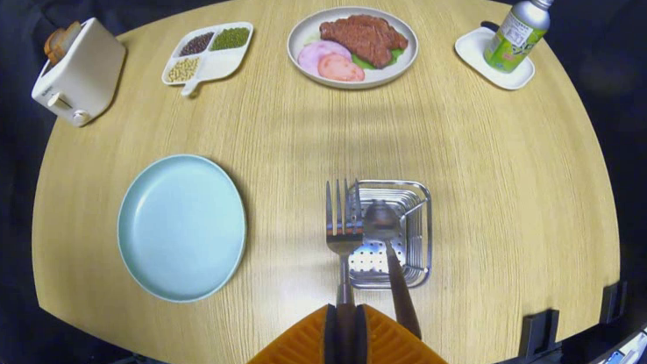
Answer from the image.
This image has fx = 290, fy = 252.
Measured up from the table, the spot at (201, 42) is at 20 mm.
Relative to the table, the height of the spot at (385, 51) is 28 mm.
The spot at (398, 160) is 0 mm above the table.
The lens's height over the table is 333 mm.
